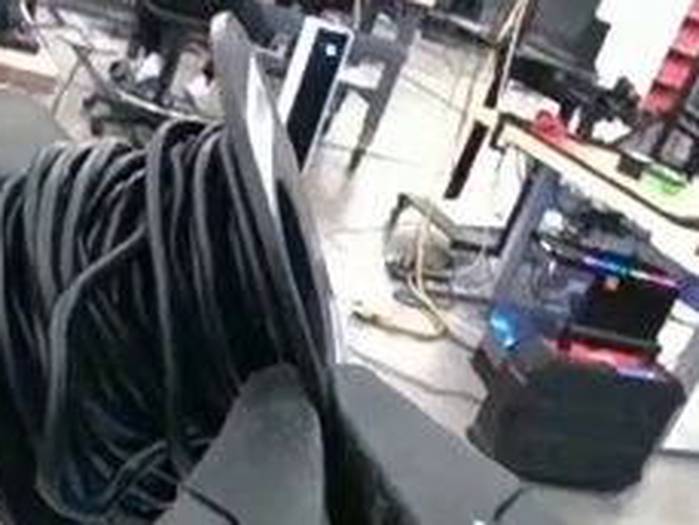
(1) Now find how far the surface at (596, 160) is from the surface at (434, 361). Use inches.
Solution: Roughly 34.2 inches.
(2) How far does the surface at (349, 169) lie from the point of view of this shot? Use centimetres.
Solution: Roughly 488.9 centimetres.
